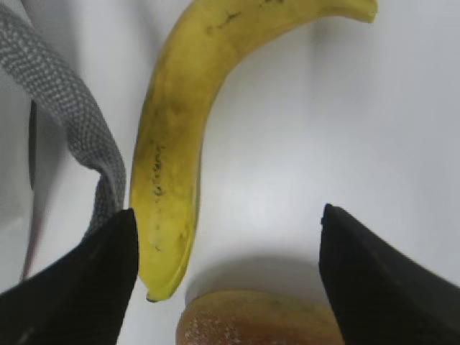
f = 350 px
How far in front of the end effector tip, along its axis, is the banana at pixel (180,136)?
Approx. 6.1 cm.

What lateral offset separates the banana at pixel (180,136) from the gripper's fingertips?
I'd say 2.2 cm to the left.

